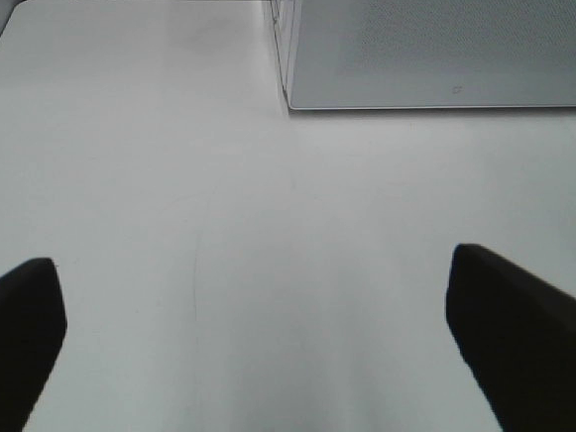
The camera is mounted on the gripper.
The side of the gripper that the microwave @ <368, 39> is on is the right.
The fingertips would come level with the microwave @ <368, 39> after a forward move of 396 mm.
